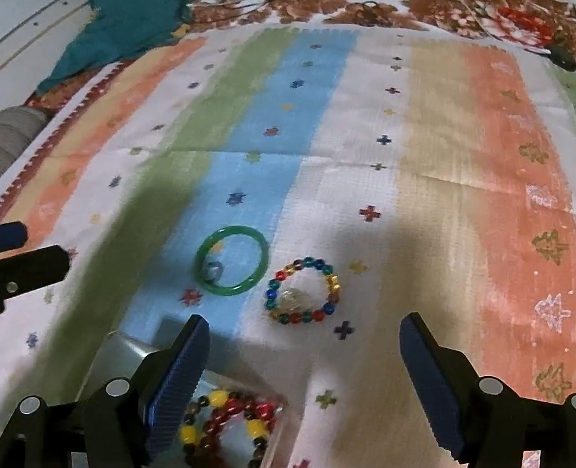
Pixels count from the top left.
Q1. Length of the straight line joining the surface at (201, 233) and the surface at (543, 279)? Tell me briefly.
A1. The surface at (201, 233) and the surface at (543, 279) are 33.8 centimeters apart.

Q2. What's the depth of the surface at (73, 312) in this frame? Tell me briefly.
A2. In this image, the depth of the surface at (73, 312) is roughly 29.7 centimeters.

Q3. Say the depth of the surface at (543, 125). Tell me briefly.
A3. From where the picture was taken, the surface at (543, 125) is about 34.6 centimeters away.

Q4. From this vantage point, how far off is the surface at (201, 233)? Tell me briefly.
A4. The z-distance from the camera to the surface at (201, 233) is 33.5 centimeters.

